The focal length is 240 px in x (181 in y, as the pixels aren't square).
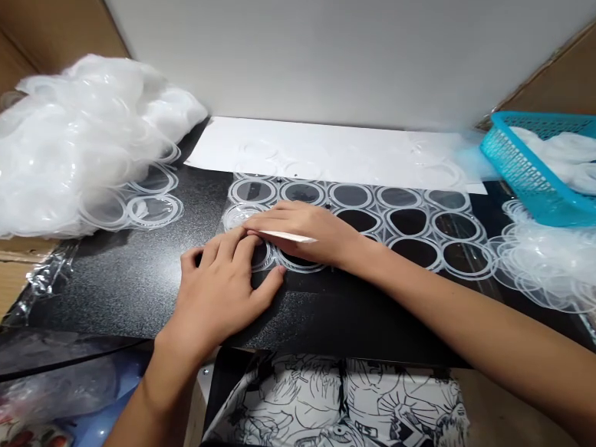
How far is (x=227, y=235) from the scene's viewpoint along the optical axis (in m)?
0.26

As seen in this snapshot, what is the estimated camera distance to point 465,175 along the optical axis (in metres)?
0.43

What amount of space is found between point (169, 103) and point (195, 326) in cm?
43.8

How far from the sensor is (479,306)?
233 millimetres

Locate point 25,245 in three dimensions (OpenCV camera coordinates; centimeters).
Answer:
(-33.0, 3.5, 24.8)

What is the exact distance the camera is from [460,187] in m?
0.41

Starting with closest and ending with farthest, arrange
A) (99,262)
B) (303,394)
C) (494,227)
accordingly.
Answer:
(99,262), (303,394), (494,227)

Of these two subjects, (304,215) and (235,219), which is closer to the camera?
(304,215)

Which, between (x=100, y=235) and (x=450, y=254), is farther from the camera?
(x=450, y=254)

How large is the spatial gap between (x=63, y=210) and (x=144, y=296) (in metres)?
0.15

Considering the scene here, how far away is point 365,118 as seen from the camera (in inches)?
18.38

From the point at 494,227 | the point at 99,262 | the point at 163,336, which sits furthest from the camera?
the point at 494,227

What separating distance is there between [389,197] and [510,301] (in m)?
0.22

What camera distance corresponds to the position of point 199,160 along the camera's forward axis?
37.5 cm

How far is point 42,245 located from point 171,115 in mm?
309

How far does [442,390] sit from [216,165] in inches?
20.01

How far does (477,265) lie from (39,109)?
586 mm

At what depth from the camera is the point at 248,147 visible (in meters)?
0.41

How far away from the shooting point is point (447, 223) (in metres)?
0.37

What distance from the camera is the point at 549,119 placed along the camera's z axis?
1.512 ft

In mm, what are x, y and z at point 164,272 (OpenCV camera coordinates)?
(-159, 77, 262)

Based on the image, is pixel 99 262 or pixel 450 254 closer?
pixel 99 262

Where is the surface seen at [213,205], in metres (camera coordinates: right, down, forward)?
(-0.123, -0.034, 0.332)
